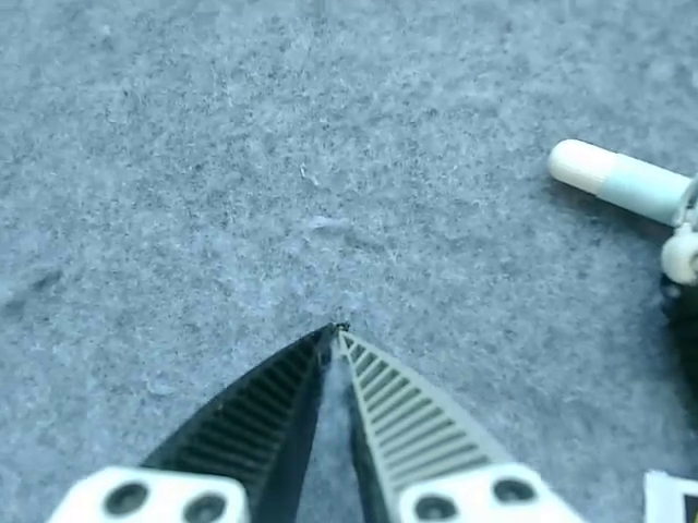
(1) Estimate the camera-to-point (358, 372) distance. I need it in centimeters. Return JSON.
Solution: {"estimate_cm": 10.8}
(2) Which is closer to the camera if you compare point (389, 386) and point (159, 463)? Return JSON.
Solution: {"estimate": "point (159, 463)"}
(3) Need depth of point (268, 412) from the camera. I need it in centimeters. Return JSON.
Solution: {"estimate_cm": 9.7}
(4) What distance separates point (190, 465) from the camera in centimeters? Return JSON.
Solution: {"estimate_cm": 8.1}
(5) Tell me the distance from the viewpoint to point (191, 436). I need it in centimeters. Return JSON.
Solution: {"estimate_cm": 8.8}
